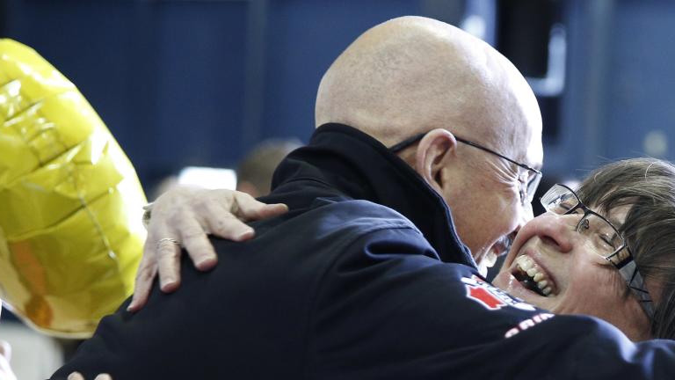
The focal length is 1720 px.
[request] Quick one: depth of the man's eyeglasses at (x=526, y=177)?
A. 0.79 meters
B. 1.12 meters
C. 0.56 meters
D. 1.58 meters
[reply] D.
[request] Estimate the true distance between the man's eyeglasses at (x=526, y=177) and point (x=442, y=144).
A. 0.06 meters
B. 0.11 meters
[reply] B.
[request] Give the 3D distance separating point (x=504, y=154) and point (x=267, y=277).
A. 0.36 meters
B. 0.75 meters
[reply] A.
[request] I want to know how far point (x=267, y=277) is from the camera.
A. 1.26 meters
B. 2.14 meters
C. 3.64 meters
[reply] A.
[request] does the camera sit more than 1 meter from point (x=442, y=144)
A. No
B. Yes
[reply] B.
